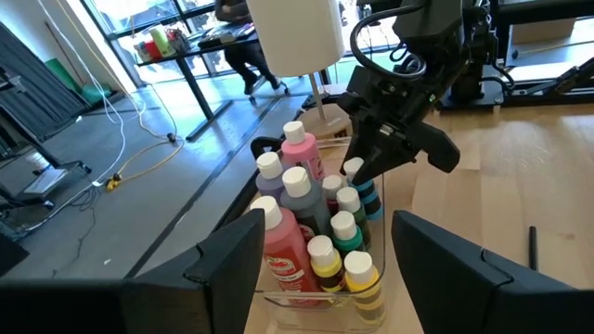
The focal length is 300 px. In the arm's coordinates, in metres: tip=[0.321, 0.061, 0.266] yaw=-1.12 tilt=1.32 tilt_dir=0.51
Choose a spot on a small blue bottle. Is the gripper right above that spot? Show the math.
Small blue bottle: pixel (368, 197)
Spot straight below the gripper: below the image
Error right in the image ≈ 0.036 m
Error up in the image ≈ 0.237 m
Image right, in the arm's axes = (cos(yaw), sin(yaw)) = (cos(-1.12), sin(-1.12)) = (0.436, -0.900)
Image up, in the arm's axes = (-sin(yaw), cos(yaw)) = (0.900, 0.436)
Move = error right × image right + error up × image up = 0.036 × (0.436, -0.900) + 0.237 × (0.900, 0.436) = (0.229, 0.071) m
New position = tip + move = (0.321, 0.061) + (0.229, 0.071) = (0.550, 0.132) m
Distance to move = √(0.229² + 0.071²) = 0.240 m
Lined up (within 0.02 m)? 0.240 ≥ 0.02, so no
